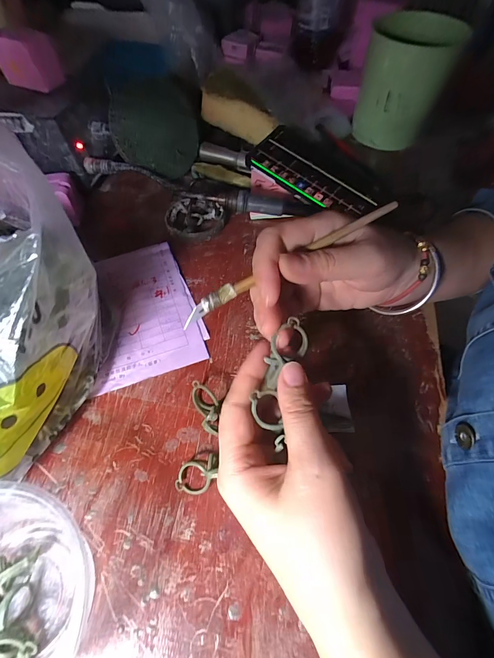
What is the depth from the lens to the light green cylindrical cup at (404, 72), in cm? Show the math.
Edge pixels: (434, 12), (362, 144)
True size parallel to the image plane ≈ 20.7 cm
Size in the image = √((434 - 362)² + (144 - 12)²) = 150 px
Focal length ≈ 310 px
Depth = focal length × true size / size in the image = 310 × 20.7 / 150 = 42.8 cm
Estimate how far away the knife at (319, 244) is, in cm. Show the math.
Edge pixels: (186, 322), (397, 202)
True size parallel to the image plane ≈ 15.7 cm
Size in the image = √((397 - 186)² + (322 - 202)²) = 243 px
Depth = focal length × true size / size in the image = 310 × 15.7 / 243 = 20.0 cm
